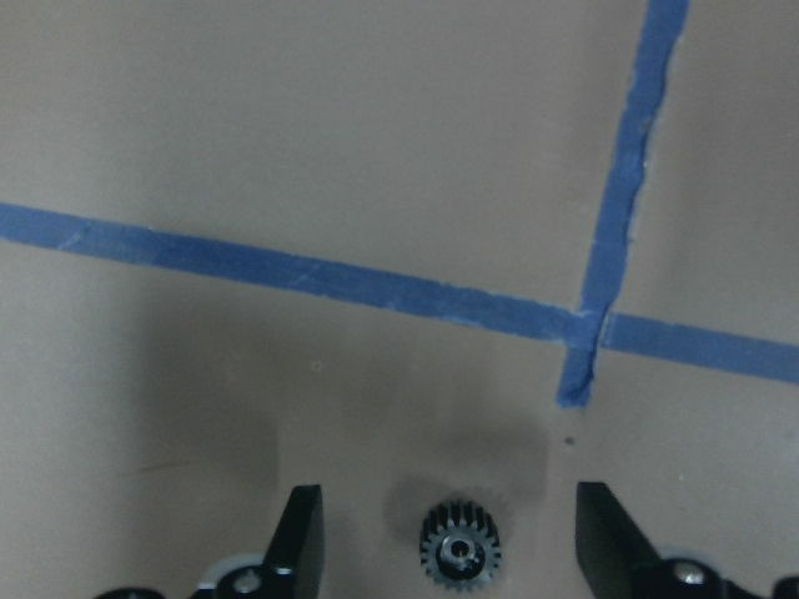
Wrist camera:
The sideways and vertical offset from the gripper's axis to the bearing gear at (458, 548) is 0.3 centimetres to the right and 1.1 centimetres down.
